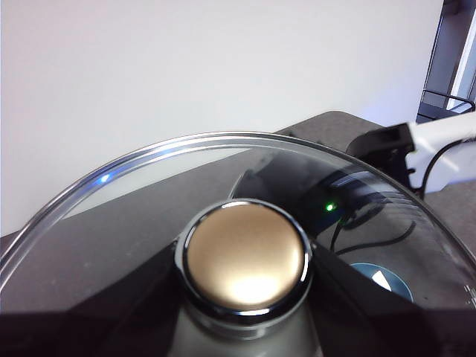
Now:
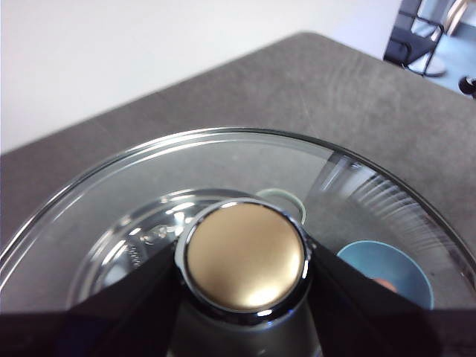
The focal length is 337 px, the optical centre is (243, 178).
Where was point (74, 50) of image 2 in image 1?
[154, 126]
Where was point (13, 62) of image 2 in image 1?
[115, 134]
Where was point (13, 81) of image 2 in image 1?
[112, 147]
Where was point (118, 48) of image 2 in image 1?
[184, 125]
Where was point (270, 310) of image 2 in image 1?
moved
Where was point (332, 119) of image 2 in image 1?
hidden
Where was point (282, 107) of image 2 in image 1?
hidden
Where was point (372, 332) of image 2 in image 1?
on the gripper
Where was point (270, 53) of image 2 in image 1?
[302, 128]
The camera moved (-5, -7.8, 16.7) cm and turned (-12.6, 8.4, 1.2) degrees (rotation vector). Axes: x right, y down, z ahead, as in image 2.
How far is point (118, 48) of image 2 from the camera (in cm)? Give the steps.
Same point in image 1: (184, 125)
Lens distortion: small
With the camera's turn undone = (184, 125) rotated by (12.6, -8.4, -1.2) degrees = (124, 43)
Disparity in x = 124 − 118 = 6 px, too small to triangulate
Depth by eye ≈ 69.1 cm
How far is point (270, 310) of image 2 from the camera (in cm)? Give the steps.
Same point in image 1: it moved, so can't triangulate
Depth by eye ≈ 8.8 cm
